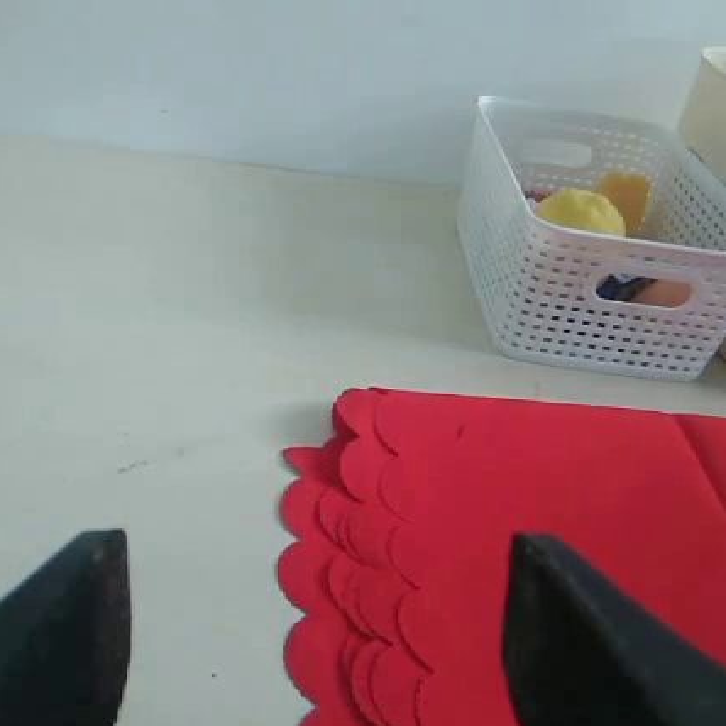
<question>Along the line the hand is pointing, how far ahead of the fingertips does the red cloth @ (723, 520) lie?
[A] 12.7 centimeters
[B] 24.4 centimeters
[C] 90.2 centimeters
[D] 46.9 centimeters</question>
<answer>[B]</answer>
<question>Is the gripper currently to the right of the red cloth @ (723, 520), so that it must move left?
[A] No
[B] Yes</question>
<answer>[A]</answer>
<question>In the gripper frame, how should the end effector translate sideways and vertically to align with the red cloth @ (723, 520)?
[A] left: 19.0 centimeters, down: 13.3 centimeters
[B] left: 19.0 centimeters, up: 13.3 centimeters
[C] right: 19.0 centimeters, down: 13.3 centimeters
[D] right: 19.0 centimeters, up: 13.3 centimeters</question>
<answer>[C]</answer>
